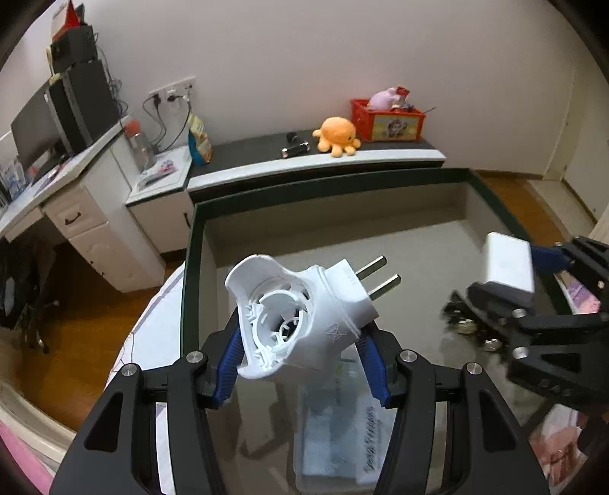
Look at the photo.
The spot at (153, 392) lies at roughly 6.1 cm from the camera.
The depth of the spot at (239, 319) is 9.8 cm.
Looking through the camera, the spot at (359, 135) is about 100.5 cm away.
Looking through the camera, the spot at (212, 369) is about 7.0 cm away.
The spot at (472, 354) appears at a camera distance of 13.1 cm.
Between the spot at (406, 221) and the spot at (485, 336), the one that comes first in depth is the spot at (485, 336).
Taking depth into account, the spot at (153, 392) and the spot at (359, 135) are 117.1 cm apart.
